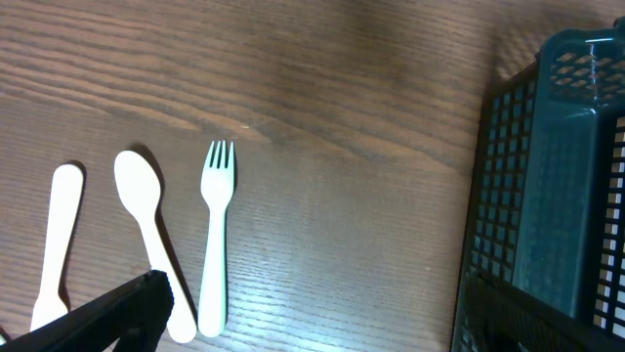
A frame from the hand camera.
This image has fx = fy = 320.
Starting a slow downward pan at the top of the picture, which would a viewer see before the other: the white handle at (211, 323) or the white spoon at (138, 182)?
the white spoon
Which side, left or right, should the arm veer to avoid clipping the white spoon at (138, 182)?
right
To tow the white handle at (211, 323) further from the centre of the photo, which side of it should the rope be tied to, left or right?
left
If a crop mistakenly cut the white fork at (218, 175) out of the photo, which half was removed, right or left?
left
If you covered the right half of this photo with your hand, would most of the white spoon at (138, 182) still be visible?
yes
